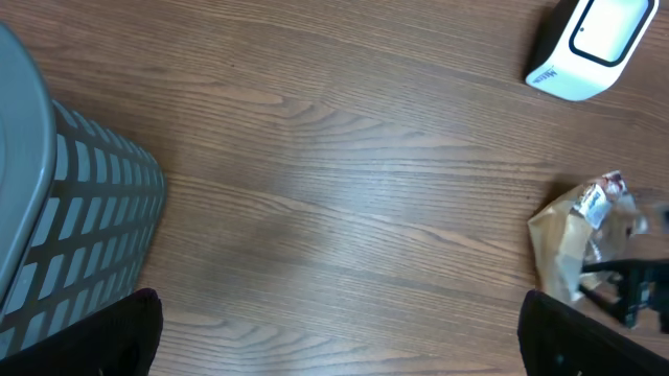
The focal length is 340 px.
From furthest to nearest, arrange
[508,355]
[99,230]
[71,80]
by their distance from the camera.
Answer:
[508,355] > [71,80] > [99,230]

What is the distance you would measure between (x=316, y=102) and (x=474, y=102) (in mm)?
210

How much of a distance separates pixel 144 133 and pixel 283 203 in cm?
18.8

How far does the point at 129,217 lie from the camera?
0.301 meters

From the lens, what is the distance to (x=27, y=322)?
7.73 inches

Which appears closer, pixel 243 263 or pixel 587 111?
pixel 243 263

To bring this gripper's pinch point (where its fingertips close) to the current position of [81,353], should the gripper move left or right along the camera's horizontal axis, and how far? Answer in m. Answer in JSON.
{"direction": "left", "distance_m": 0.050}

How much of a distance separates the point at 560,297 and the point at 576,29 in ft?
1.053

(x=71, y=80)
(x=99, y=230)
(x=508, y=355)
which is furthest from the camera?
(x=508, y=355)

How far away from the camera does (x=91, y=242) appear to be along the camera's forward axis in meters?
0.242

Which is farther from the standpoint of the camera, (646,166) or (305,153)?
(646,166)

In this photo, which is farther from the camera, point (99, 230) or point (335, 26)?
point (335, 26)

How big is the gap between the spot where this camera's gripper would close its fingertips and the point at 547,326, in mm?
53

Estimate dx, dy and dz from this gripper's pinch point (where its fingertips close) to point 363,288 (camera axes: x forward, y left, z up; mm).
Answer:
(336, -35, -93)

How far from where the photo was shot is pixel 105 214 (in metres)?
0.251

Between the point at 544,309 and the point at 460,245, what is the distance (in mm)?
383

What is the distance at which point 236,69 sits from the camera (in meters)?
0.421

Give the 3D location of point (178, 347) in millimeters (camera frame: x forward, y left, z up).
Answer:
(408, 192, -192)

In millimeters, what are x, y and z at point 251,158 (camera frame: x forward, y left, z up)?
(420, 105, 38)

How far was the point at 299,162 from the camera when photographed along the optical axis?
0.426 m

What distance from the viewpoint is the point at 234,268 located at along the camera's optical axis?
1.366ft

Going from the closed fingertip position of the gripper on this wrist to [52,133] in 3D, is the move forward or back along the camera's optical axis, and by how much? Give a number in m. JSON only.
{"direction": "forward", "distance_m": 0.055}

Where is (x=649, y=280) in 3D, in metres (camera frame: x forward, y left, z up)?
(0.323, -0.300, -0.088)

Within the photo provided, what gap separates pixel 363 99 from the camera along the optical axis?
43.6 centimetres

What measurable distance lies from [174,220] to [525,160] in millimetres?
461

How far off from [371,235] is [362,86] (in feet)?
0.630

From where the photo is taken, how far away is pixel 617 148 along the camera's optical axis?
1.541 feet
